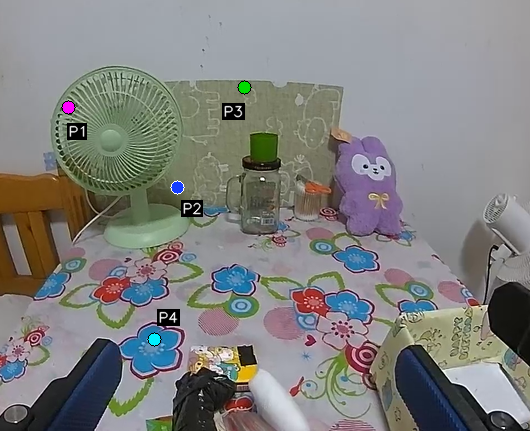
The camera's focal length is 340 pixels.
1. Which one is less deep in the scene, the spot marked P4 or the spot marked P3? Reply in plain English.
Depth-wise, of the spot marked P4 and the spot marked P3, the nearer is the spot marked P4.
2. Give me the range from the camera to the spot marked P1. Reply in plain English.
Along the camera's viewing axis, the spot marked P1 is 0.451 metres out.
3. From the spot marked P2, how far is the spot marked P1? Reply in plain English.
The distance from the spot marked P2 to the spot marked P1 is 0.344 metres.
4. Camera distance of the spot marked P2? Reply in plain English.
The distance from the camera to the spot marked P2 is 0.760 metres.
